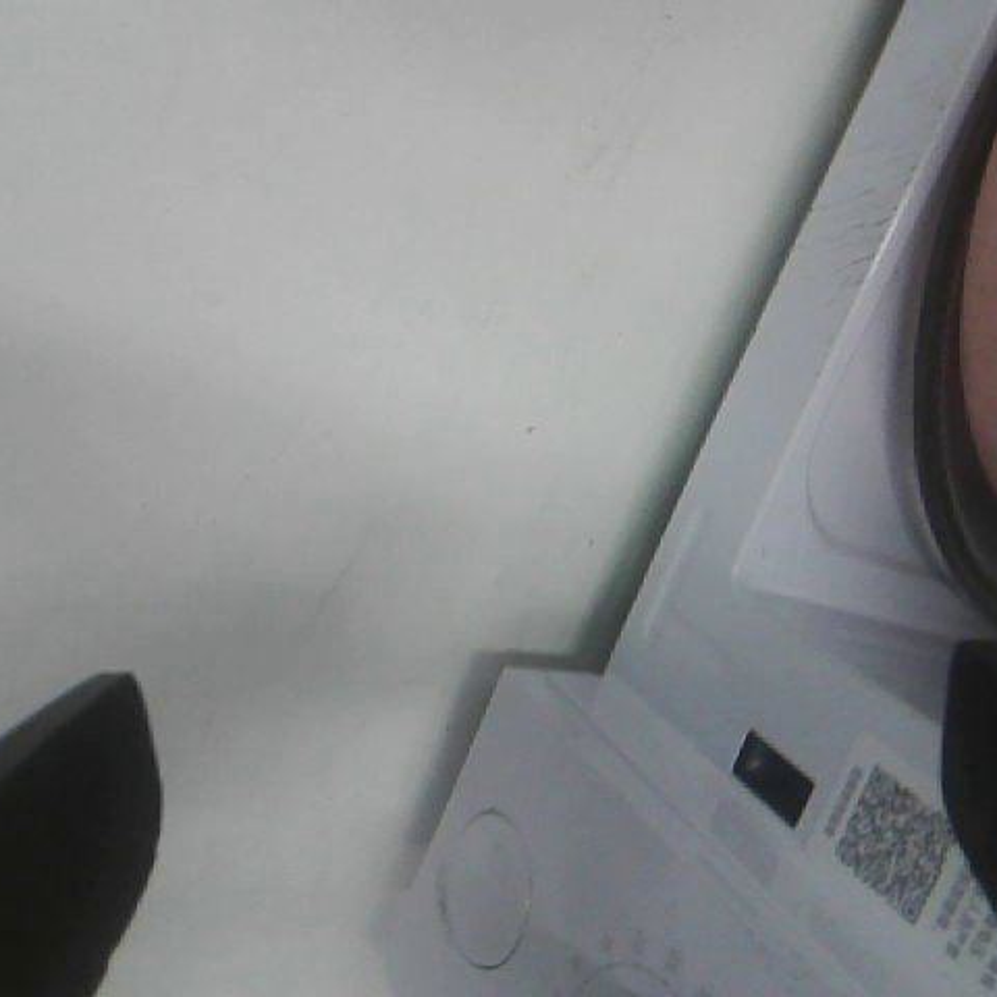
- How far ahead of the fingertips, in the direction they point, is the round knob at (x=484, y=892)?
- 9.3 centimetres
